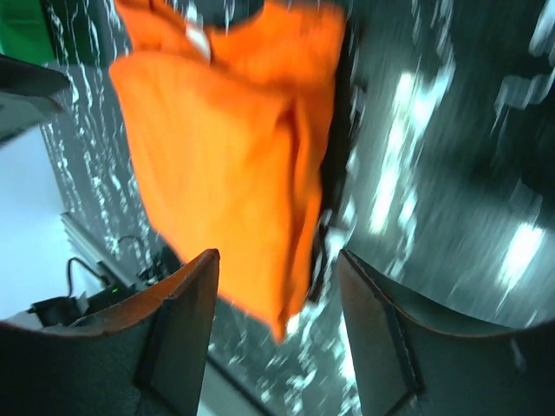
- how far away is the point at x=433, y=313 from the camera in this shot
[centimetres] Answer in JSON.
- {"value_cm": 7.8}
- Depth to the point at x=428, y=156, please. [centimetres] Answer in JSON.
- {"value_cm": 17.1}
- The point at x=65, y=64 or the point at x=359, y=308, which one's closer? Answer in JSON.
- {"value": "point at x=359, y=308"}
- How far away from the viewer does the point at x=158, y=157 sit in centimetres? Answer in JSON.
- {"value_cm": 29.7}
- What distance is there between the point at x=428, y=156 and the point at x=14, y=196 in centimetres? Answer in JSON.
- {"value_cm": 83.6}
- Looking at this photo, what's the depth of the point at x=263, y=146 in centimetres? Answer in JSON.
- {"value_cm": 18.0}
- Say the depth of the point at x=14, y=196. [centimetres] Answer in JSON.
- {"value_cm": 71.0}
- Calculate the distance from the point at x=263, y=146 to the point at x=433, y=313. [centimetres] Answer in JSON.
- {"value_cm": 12.5}
